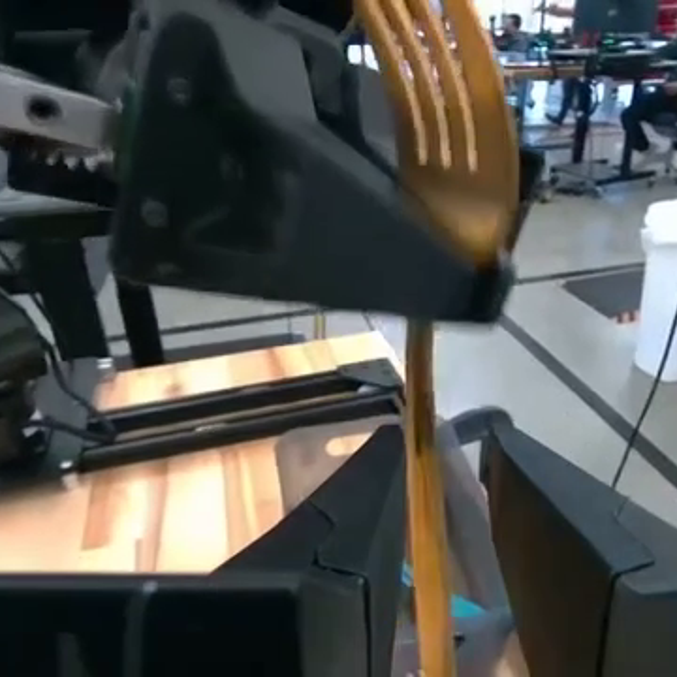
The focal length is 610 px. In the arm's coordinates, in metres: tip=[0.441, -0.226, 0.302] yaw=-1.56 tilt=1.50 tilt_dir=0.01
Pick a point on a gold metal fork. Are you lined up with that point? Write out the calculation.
Gold metal fork: at (456, 125)
Going straight down, the gripper lands at: (454, 445)
Error right in the image ≈ -0.001 m
Error up in the image ≈ 0.012 m
Image right, in the arm's axes = (cos(yaw), sin(yaw)) = (cos(-1.56), sin(-1.56)) = (0.011, -1.000)
Image up, in the arm's axes = (-sin(yaw), cos(yaw)) = (1.000, 0.011)
Move = error right × image right + error up × image up = -0.001 × (0.011, -1.000) + 0.012 × (1.000, 0.011) = (0.012, 0.001) m
Target = tip + move = (0.441, -0.226) + (0.012, 0.001) = (0.453, -0.225) m
Length of the move = √(0.012² + 0.001²) = 0.012 m
Lined up (within 0.02 m)? 0.012 < 0.02, so yes
